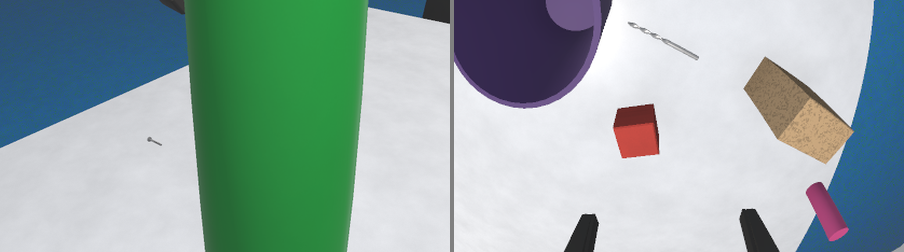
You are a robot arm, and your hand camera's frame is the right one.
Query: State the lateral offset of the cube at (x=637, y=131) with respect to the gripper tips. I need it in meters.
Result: Left: 0.024m.
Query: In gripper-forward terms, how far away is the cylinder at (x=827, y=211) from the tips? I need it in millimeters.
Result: 86mm.
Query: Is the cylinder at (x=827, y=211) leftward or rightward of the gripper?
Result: Right.
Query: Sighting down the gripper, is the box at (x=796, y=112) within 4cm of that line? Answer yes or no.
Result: No.
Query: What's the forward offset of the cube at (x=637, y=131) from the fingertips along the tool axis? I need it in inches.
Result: 3.8in.
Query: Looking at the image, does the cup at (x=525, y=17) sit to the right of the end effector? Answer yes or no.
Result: No.
